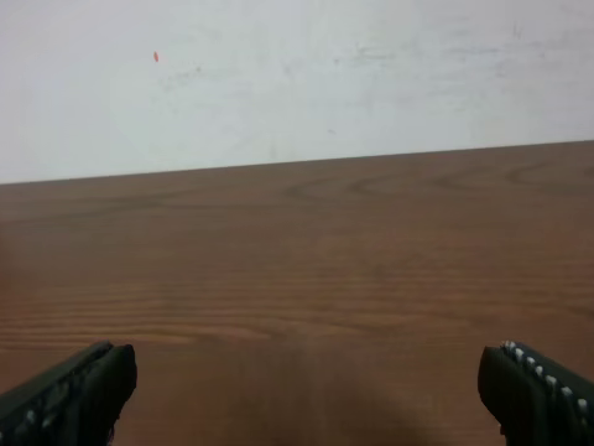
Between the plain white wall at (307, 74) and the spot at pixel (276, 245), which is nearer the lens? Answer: the spot at pixel (276, 245)
